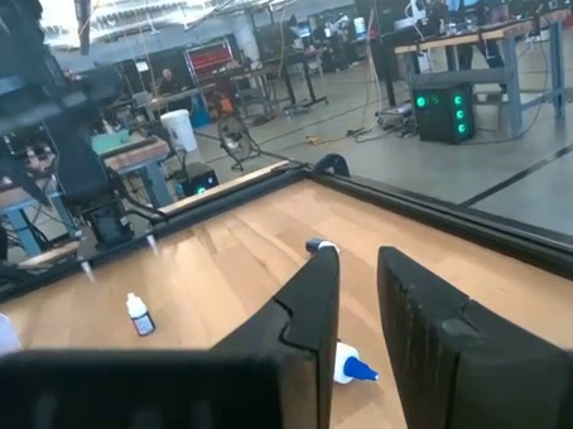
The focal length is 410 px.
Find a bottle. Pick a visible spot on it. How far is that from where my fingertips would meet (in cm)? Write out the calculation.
Where the fingertips would meet: at (362, 272), depth ≈ 10.9 cm
Bottle: at (138, 309), depth ≈ 44.6 cm
Ahead = object depth − fingertip depth = 44.6 − 10.9 = 33.7 cm
Right of the fingertips ≈ -21.1 cm
Down from the fingertips ≈ 9.8 cm
Straight-line distance = √(ahead² + right² + down²) = √(33.7² + (-21.1)² + 9.8²) = 41.0 cm
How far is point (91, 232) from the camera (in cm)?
76.2
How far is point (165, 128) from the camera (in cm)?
389.4
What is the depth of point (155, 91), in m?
4.123
